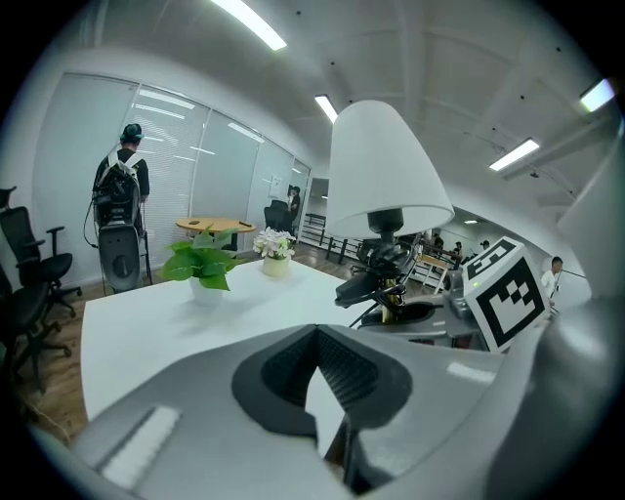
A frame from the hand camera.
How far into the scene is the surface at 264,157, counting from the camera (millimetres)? Roughly 2441 mm.
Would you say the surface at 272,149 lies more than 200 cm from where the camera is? Yes.
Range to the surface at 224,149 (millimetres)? Roughly 1755 mm.
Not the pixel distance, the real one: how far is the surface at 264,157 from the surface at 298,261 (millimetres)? Roughly 2133 mm.
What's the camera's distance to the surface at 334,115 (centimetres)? Roughly 192 cm.
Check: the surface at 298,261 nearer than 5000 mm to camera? Yes.
